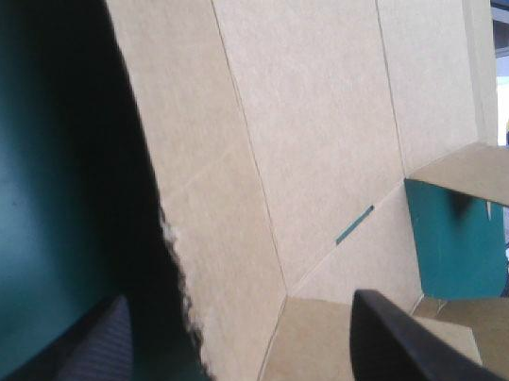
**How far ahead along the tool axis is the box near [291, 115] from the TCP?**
approximately 14.6 centimeters

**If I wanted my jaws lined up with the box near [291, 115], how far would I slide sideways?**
right by 2.9 centimeters

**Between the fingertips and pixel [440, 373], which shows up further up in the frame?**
the fingertips

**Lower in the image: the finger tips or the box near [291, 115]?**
the finger tips

